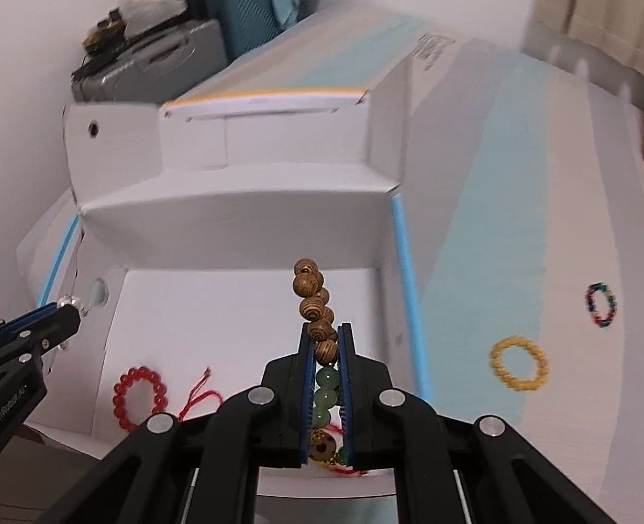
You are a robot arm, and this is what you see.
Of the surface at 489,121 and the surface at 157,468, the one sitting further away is the surface at 489,121.
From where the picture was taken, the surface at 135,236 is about 31.5 centimeters away.
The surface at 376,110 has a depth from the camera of 39.1 centimeters.
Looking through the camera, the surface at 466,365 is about 29.1 centimeters away.
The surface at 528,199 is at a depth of 43.0 centimeters.
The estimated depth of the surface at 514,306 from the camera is 32.3 centimeters.
